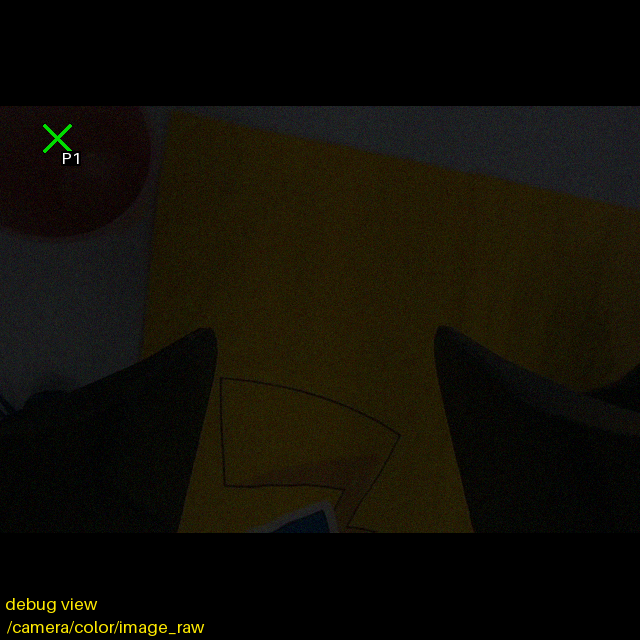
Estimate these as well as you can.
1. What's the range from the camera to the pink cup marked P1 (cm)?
25.6
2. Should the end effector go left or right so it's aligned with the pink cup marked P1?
left
